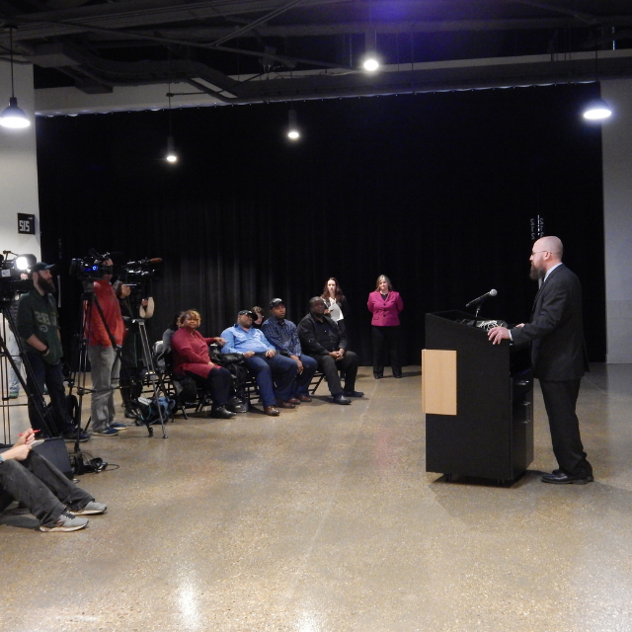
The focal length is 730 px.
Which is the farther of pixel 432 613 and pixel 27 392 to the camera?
pixel 27 392

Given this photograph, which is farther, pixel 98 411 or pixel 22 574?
pixel 98 411

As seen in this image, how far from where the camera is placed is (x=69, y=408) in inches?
238

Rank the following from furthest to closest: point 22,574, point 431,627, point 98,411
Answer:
point 98,411 → point 22,574 → point 431,627

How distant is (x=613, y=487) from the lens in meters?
4.24

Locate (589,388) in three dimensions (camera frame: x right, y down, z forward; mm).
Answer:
(3011, 800, 8094)

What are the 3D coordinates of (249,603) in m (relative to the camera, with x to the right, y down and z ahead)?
(-0.25, 1.10, 2.80)

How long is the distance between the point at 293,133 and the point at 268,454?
215 inches

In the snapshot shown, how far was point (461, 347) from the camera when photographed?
429 centimetres

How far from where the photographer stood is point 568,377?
4.21 m

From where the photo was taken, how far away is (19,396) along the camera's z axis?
28.2 ft

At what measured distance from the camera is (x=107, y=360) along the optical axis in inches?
242

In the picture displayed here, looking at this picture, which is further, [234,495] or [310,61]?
[310,61]

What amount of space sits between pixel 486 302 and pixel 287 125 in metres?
3.94

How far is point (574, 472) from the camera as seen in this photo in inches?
169

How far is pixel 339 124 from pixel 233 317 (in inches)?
130

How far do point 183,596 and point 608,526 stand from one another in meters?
2.07

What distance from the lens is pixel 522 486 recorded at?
169 inches

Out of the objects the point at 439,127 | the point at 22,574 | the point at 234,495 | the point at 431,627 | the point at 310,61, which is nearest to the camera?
the point at 431,627

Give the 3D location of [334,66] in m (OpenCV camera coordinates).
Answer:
(0.23, -3.08, 9.08)

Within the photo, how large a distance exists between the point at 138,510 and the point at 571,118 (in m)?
8.73

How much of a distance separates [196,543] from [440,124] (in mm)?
8463

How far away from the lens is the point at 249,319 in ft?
24.7
